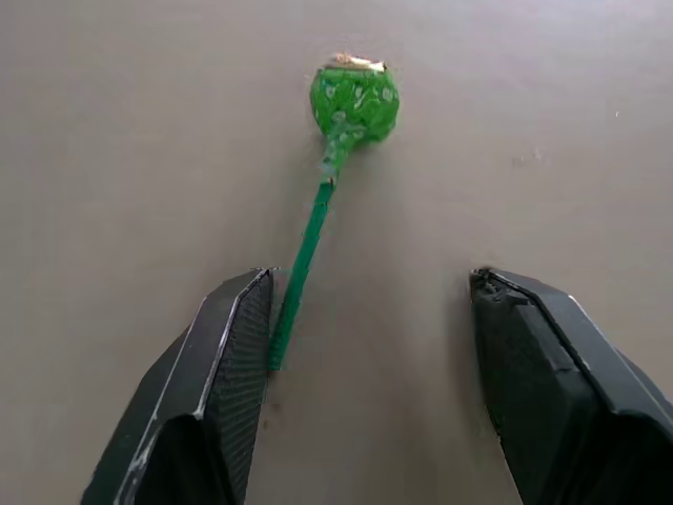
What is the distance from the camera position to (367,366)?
0.097m

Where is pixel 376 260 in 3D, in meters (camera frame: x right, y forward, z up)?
(0.012, 0.111, -0.002)

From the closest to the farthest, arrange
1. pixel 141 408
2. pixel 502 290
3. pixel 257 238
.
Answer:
pixel 141 408 < pixel 502 290 < pixel 257 238

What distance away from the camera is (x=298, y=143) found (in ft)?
0.439

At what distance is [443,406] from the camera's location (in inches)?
3.61

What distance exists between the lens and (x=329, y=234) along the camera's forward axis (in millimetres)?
115

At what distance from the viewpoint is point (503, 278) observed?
9.2 cm

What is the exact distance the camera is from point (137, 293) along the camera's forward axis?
0.106 m

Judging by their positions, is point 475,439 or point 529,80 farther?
point 529,80

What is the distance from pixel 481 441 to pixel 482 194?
0.068 metres

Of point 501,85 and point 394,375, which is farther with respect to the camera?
point 501,85

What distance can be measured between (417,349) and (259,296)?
0.040 meters

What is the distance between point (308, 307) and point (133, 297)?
0.148ft

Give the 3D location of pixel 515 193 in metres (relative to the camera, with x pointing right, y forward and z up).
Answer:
(0.055, 0.122, 0.018)

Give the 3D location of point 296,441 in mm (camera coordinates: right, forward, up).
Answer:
(-7, 88, -40)

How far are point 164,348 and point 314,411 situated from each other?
3.8cm

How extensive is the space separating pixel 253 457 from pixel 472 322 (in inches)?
2.32

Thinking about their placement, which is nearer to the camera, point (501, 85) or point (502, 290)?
point (502, 290)

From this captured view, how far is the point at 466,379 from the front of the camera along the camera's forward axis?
0.311ft

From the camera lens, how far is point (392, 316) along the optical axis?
0.103 m

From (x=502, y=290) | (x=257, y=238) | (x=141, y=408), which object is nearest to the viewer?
(x=141, y=408)

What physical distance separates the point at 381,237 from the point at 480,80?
0.251ft

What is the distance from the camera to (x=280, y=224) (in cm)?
11.8
